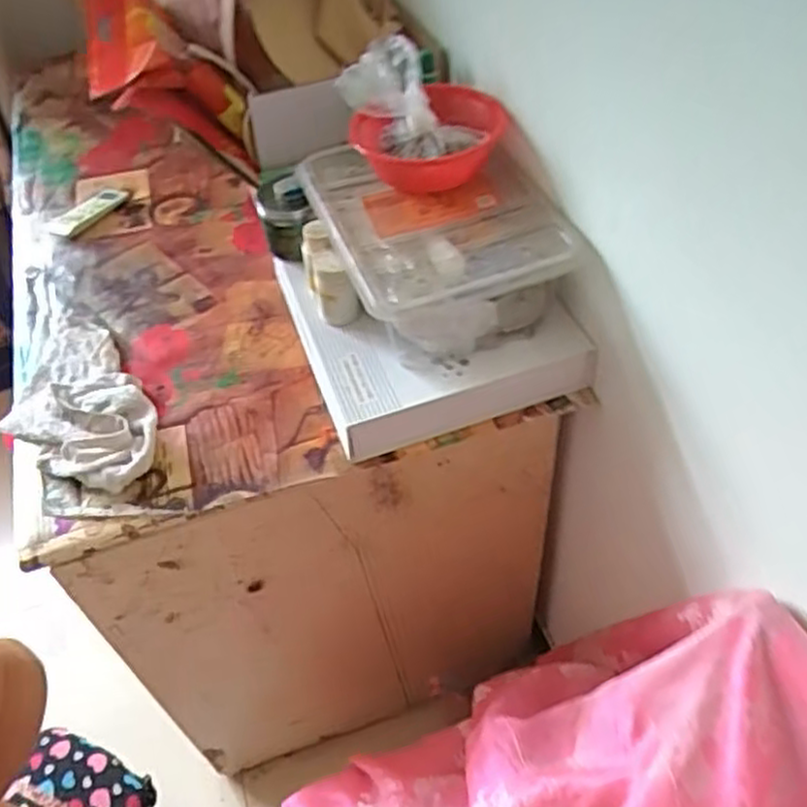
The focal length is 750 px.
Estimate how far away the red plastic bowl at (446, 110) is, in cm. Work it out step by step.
Endpoints: (349, 124), (508, 124)
Real size: about 18.2 cm
Apparent size = 508 - 349 = 159 px
Depth = focal length * real size / apparent size = 750 * 18.2 / 159 = 85.8 cm
